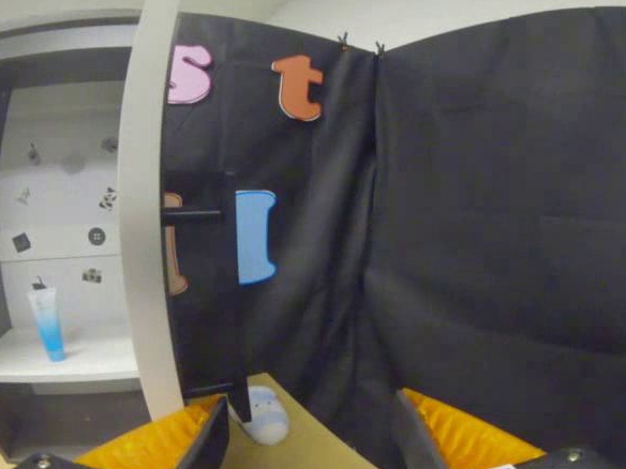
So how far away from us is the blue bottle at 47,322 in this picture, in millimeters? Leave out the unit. 416
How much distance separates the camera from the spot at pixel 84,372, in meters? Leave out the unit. 0.401
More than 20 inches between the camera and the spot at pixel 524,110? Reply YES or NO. YES
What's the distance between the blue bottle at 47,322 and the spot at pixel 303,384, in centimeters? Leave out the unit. 83.8
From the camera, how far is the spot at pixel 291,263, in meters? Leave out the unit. 1.018
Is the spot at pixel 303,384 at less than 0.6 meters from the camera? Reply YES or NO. NO
